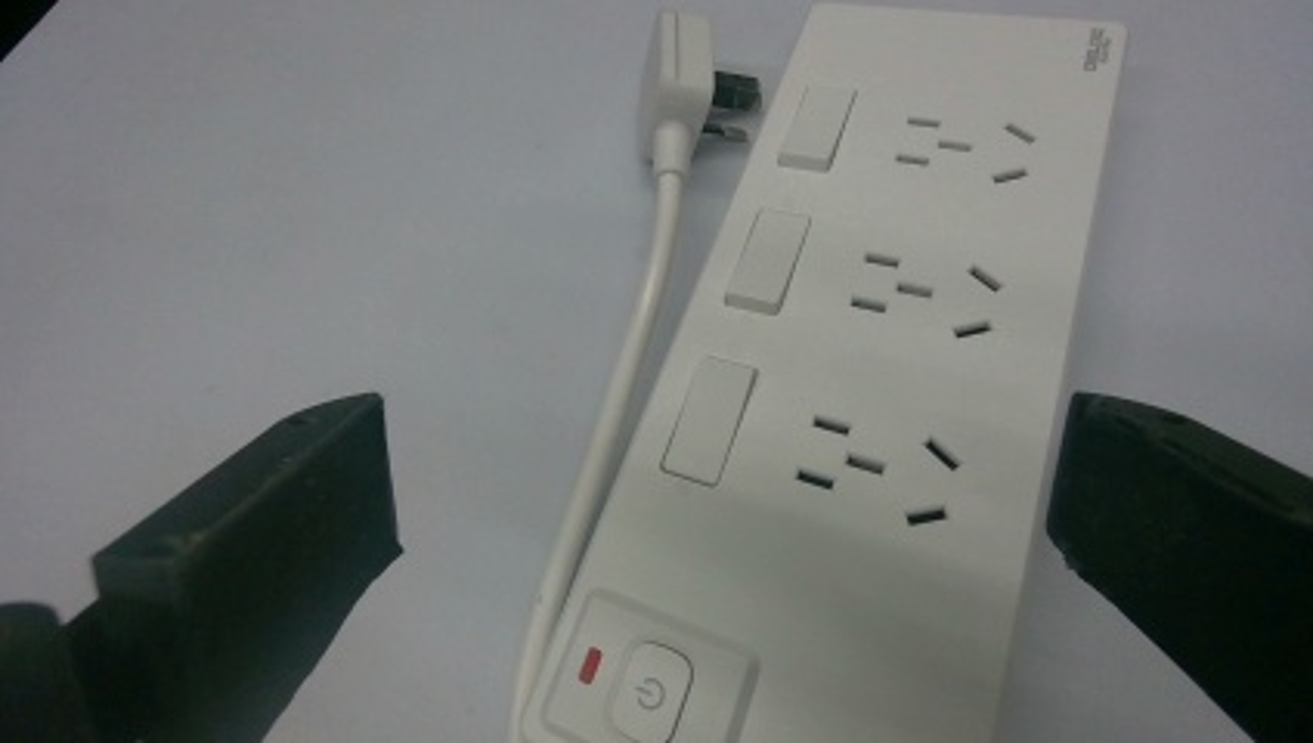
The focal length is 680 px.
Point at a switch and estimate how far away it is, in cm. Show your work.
Location: (645, 704)
Endpoints: (621, 684), (683, 704)
Apparent size = √((683 − 621)² + (704 − 684)²) = 65 px
Actual size ≈ 1.3 cm
Depth = focal length × actual size ÷ apparent size = 680 × 1.3 ÷ 65 = 13.6 cm
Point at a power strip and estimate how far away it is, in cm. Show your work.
Location: (791, 608)
Endpoints: (671, 351), (1050, 431)
Apparent size = √((1050 − 671)² + (431 − 351)²) = 387 px
Actual size ≈ 8.3 cm
Depth = focal length × actual size ÷ apparent size = 680 × 8.3 ÷ 387 = 14.6 cm
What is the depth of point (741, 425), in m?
0.152
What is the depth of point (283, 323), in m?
0.232
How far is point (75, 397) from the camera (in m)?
0.240
